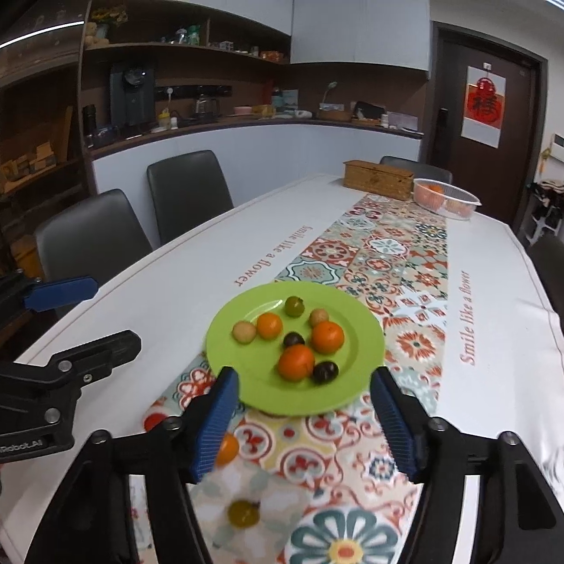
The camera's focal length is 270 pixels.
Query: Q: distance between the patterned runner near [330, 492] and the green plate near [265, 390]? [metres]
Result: About 0.125m apart.
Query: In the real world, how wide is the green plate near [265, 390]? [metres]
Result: Looks like 0.212m.
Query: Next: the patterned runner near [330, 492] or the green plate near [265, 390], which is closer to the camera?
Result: Pretty sure it's the patterned runner.
